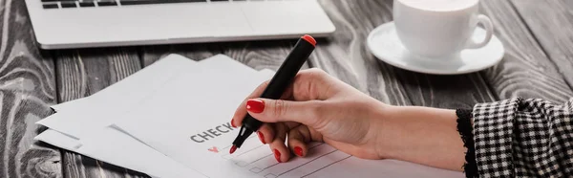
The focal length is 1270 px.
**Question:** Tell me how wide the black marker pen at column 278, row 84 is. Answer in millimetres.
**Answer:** Roughly 17 millimetres.

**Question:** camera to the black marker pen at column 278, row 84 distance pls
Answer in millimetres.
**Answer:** Roughly 1192 millimetres.

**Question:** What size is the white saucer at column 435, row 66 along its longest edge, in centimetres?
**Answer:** Roughly 14.7 centimetres.

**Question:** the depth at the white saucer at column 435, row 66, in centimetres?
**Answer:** Roughly 136.9 centimetres.

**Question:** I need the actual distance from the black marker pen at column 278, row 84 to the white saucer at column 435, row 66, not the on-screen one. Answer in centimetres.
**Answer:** Roughly 24.4 centimetres.

